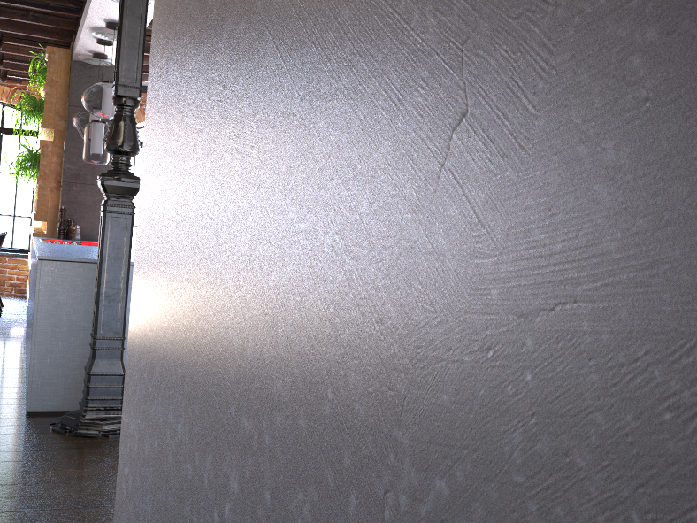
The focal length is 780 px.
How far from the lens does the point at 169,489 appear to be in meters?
1.52

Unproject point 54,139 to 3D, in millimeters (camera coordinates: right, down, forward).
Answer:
(-2623, -1089, 6988)

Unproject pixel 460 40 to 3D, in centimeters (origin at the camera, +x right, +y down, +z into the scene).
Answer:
(8, -17, 59)

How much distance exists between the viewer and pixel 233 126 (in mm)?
1239

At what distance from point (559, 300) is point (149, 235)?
166cm

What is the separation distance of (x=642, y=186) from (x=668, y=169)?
0.02m

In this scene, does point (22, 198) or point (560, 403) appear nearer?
point (560, 403)

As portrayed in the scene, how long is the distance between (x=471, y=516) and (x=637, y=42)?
1.05 ft

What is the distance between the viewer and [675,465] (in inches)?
14.7

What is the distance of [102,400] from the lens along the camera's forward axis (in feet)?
12.9

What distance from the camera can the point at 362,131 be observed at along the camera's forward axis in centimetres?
75

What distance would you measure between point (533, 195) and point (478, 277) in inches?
3.2

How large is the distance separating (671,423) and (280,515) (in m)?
0.61

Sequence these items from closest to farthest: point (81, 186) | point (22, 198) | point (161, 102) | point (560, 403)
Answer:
point (560, 403) → point (161, 102) → point (81, 186) → point (22, 198)

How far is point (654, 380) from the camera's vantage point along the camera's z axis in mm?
389

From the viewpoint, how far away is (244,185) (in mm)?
1151

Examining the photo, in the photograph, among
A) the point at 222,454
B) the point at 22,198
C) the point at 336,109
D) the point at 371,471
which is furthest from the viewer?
the point at 22,198

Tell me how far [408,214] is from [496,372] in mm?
181

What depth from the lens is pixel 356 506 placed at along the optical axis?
0.71m

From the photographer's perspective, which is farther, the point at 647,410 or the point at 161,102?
the point at 161,102

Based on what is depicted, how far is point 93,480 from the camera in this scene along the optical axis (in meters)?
3.21

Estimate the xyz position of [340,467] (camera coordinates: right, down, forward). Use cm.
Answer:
(-1, 20, 75)

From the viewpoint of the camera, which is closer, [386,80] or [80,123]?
[386,80]
